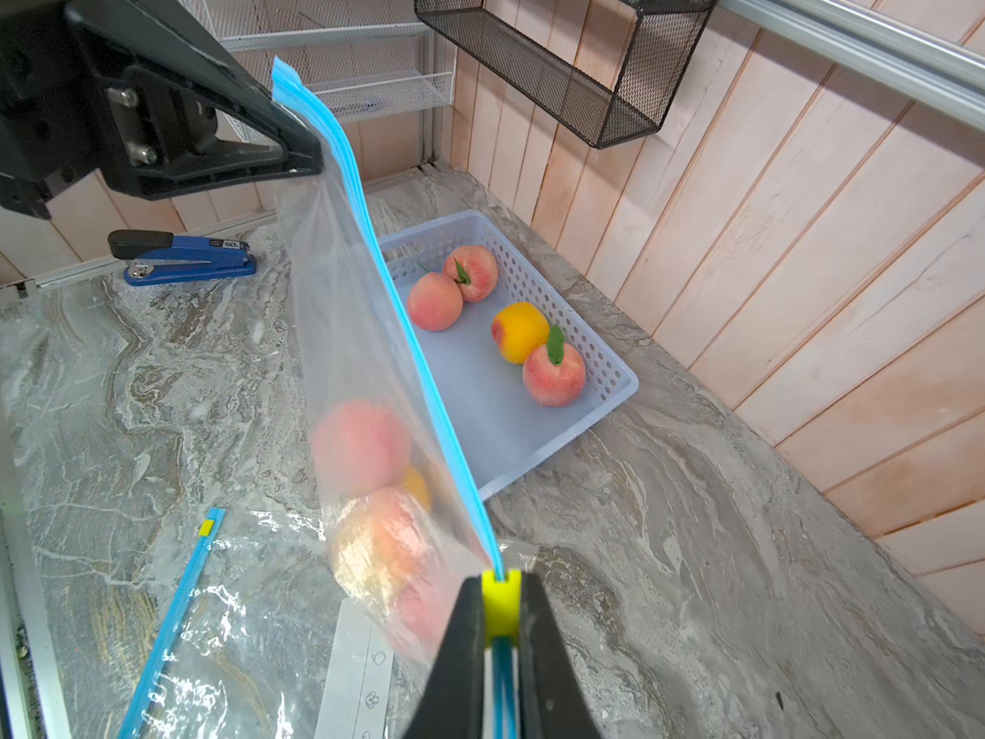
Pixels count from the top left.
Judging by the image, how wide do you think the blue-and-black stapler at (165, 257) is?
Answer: 57 mm.
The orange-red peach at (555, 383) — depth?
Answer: 489 mm.
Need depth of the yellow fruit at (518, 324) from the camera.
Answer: 524 mm.
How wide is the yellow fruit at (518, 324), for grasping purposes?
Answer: 69 mm.
